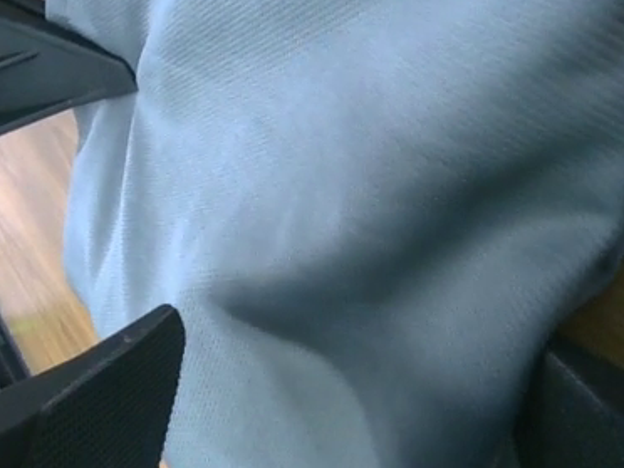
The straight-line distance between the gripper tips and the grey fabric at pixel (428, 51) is 6.5 centimetres.
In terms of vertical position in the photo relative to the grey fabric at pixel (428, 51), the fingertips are further down.
